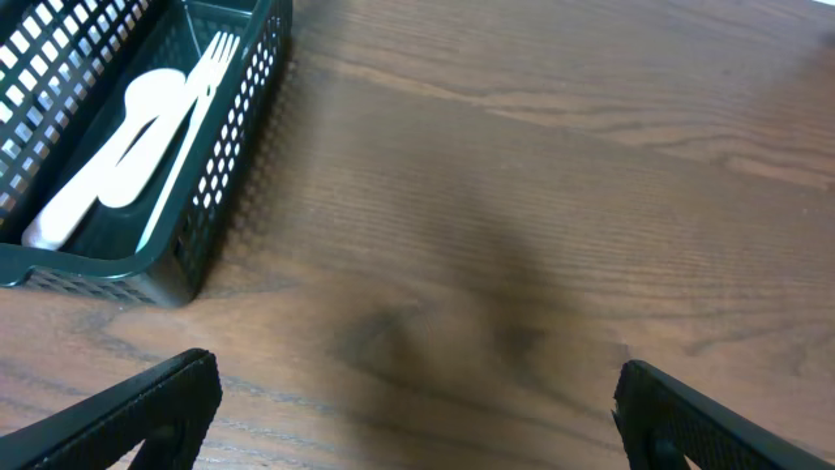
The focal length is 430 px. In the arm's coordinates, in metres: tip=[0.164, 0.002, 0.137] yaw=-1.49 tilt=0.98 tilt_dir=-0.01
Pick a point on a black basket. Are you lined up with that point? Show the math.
Black basket: at (82, 45)
Where the gripper would land if it went straight down: (373, 445)
Offset right in the picture ≈ -0.199 m
Offset up in the picture ≈ 0.217 m
Picture right, in the arm's axes = (cos(yaw), sin(yaw)) = (cos(-1.49), sin(-1.49)) = (0.081, -0.997)
Picture up, in the arm's axes = (-sin(yaw), cos(yaw)) = (0.997, 0.081)
Move = offset right * picture right + offset up * picture up = -0.199 * (0.081, -0.997) + 0.217 * (0.997, 0.081) = (0.200, 0.216) m
Goal = tip + move = (0.164, 0.002) + (0.200, 0.216) = (0.364, 0.218) m
Length of the move = sqrt(0.200^2 + 0.216^2) = 0.294 m
Lined up (within 0.02 m)? 0.294 >= 0.02, so no
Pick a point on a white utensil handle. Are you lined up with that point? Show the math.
White utensil handle: at (123, 183)
Where the gripper would land if it went straight down: (373, 445)
Offset right in the picture ≈ -0.162 m
Offset up in the picture ≈ 0.139 m
Picture right, in the arm's axes = (cos(yaw), sin(yaw)) = (cos(-1.49), sin(-1.49)) = (0.081, -0.997)
Picture up, in the arm's axes = (-sin(yaw), cos(yaw)) = (0.997, 0.081)
Move = offset right * picture right + offset up * picture up = -0.162 * (0.081, -0.997) + 0.139 * (0.997, 0.081) = (0.125, 0.173) m
Goal = tip + move = (0.164, 0.002) + (0.125, 0.173) = (0.289, 0.175) m
Length of the move = sqrt(0.125^2 + 0.173^2) = 0.213 m
Lined up (within 0.02 m)? 0.213 >= 0.02, so no
